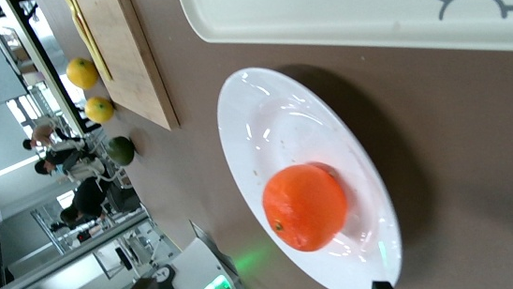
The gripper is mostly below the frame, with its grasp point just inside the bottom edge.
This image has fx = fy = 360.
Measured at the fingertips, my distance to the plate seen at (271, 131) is 198 mm.
